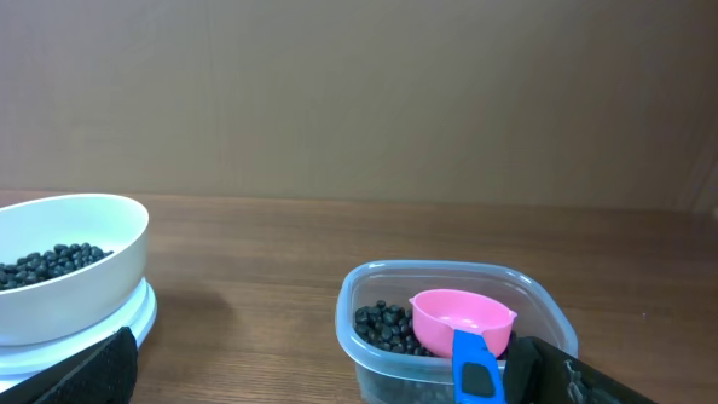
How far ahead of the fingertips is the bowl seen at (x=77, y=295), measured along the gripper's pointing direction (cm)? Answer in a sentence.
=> The approach-axis offset between the TCP and the bowl seen at (x=77, y=295) is 15 centimetres.
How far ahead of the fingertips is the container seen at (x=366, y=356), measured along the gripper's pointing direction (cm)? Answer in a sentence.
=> The approach-axis offset between the TCP and the container seen at (x=366, y=356) is 11 centimetres.
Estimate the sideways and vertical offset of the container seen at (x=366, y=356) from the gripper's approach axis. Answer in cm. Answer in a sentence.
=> It's 2 centimetres right and 11 centimetres down in the gripper's frame.
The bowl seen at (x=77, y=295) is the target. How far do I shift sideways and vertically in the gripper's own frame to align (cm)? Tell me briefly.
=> Move 18 centimetres left and 10 centimetres down.
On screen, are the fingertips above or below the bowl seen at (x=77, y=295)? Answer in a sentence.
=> The fingertips appear below the bowl seen at (x=77, y=295) in the photo.
